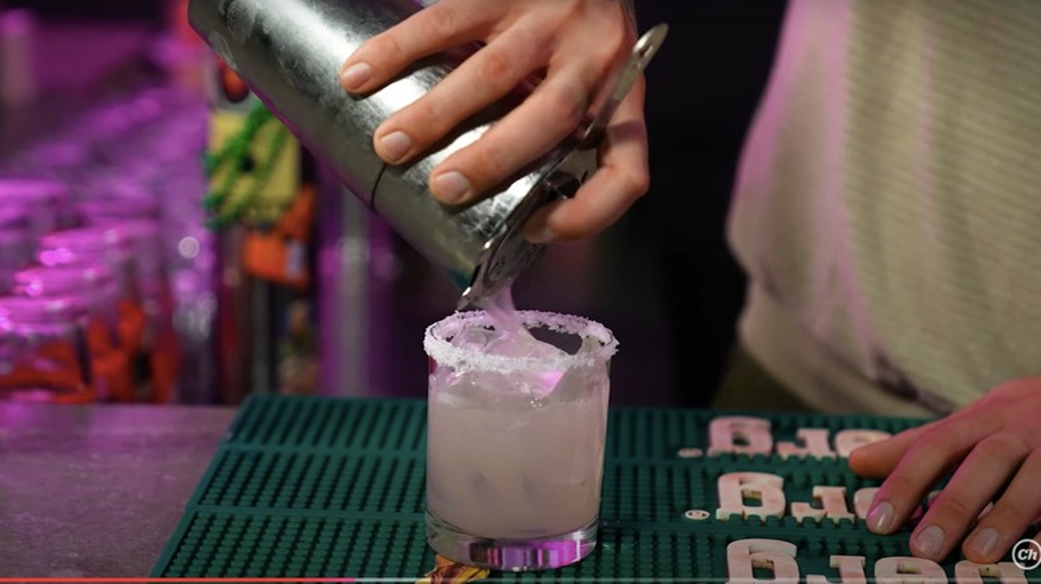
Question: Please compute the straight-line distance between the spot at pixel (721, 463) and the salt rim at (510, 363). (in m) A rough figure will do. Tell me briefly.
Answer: Straight line: 0.22 meters.

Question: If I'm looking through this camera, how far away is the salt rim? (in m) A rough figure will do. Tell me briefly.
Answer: I'd estimate 0.92 meters.

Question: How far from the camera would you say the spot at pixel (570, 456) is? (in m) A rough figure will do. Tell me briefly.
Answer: Its depth is about 0.95 meters.

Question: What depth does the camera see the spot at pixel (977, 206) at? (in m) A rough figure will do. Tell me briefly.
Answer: Maybe 1.31 meters.

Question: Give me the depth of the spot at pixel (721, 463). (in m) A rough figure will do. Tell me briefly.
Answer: Somewhere near 1.10 meters.

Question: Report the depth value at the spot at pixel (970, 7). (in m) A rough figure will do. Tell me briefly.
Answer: Looks like 1.29 meters.

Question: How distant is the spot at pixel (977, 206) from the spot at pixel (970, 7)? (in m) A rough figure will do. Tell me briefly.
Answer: ~0.12 meters

